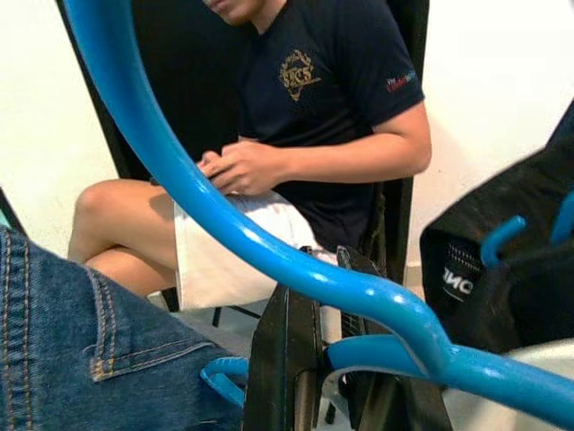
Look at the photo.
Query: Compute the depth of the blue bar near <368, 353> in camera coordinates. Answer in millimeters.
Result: 61
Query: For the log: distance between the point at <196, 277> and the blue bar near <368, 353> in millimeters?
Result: 602
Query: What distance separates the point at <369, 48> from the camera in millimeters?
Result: 546
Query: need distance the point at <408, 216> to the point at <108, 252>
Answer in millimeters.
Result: 730
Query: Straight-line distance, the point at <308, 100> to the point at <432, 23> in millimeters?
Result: 450
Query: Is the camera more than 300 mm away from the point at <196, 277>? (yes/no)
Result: Yes.
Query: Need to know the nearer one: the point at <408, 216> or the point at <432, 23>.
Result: point at <432, 23>
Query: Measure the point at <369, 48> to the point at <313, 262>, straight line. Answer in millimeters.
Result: 565
